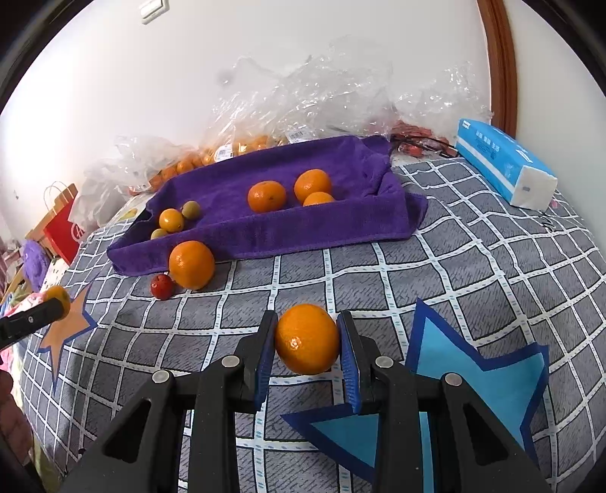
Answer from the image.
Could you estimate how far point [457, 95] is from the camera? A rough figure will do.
about 0.29m

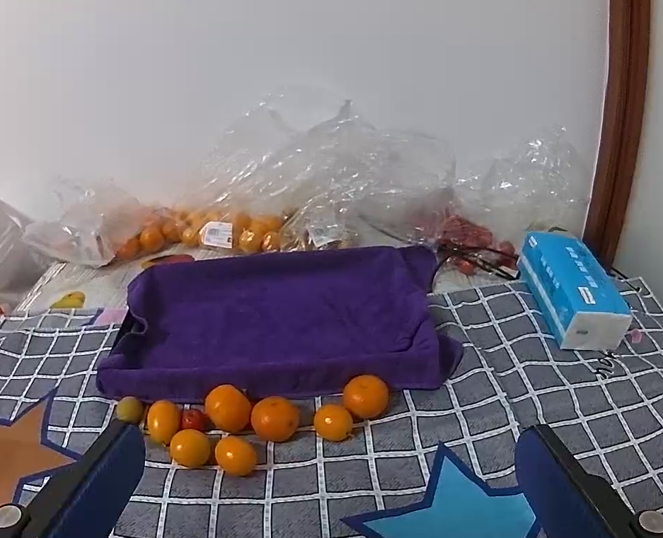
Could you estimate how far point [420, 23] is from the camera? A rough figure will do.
about 0.56m

